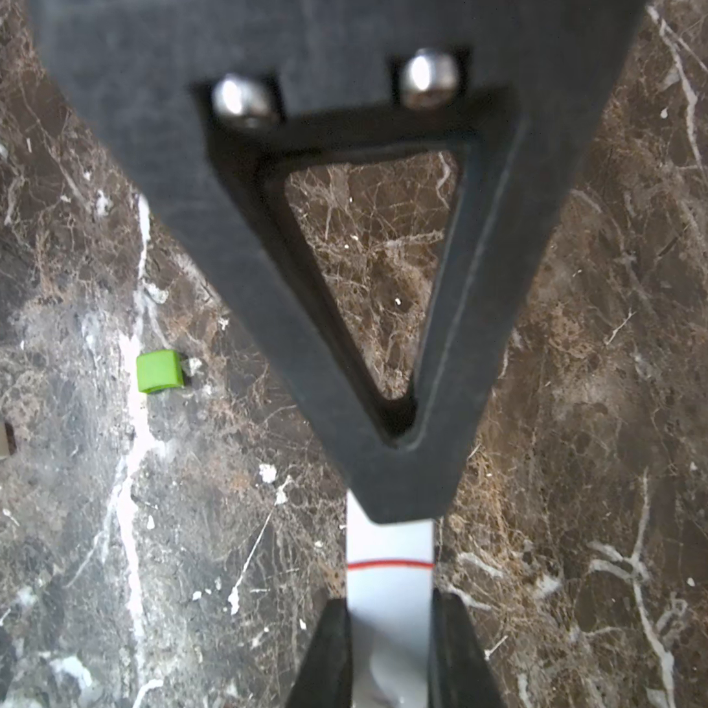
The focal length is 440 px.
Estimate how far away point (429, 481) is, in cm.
7.6
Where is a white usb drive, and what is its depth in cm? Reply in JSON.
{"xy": [389, 648], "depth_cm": 9.1}
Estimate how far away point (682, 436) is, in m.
0.23
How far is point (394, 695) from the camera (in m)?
0.09
